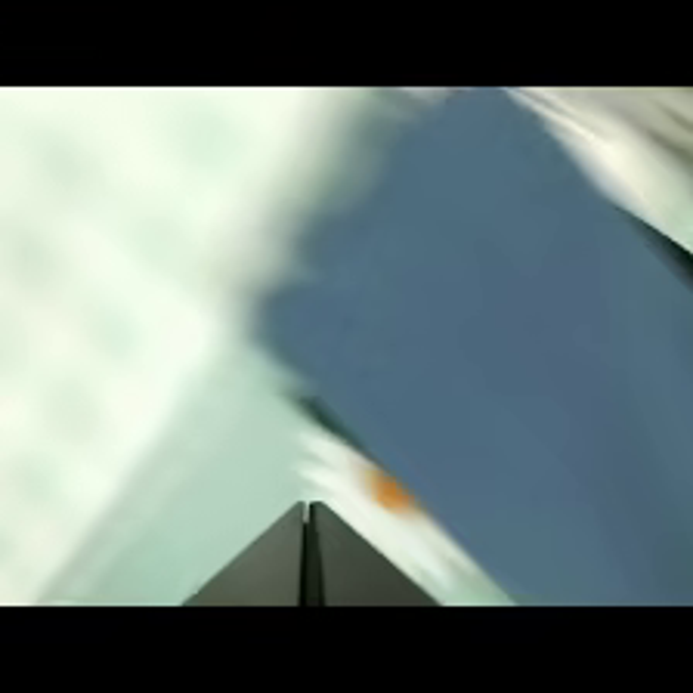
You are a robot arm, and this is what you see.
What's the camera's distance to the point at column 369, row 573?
Close to 14cm.
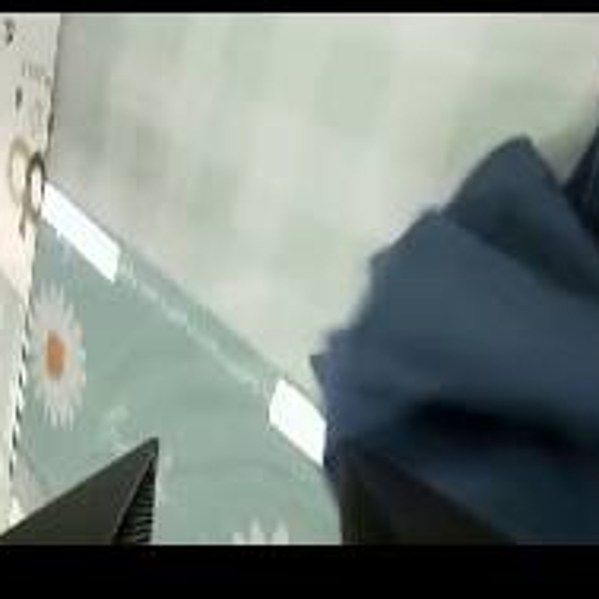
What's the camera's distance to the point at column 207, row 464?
Close to 40cm.
